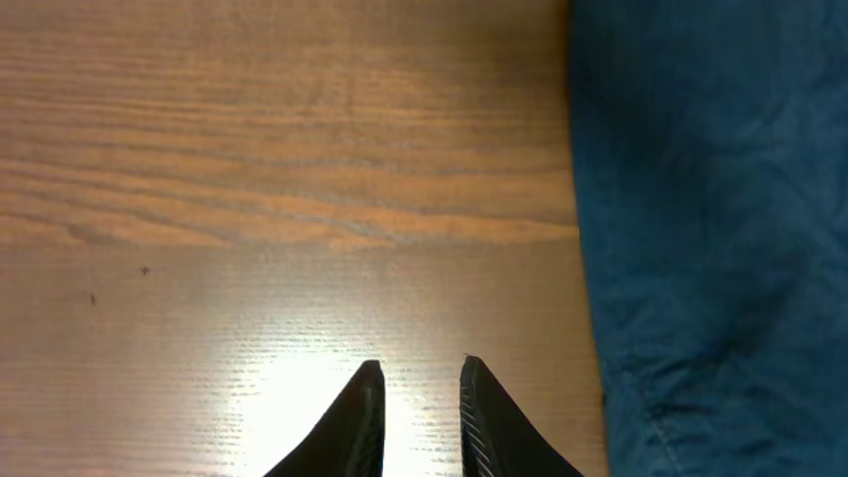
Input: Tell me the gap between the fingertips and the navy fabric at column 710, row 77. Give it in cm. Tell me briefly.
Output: Estimated at 28.6 centimeters.
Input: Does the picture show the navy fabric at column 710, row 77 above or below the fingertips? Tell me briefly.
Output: The navy fabric at column 710, row 77 appears above the fingertips in the picture.
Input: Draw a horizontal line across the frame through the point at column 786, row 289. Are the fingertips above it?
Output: No.
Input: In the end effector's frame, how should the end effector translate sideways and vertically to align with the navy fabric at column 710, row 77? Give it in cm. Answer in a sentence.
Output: You'd move 18.2 centimeters right and 5.1 centimeters up.
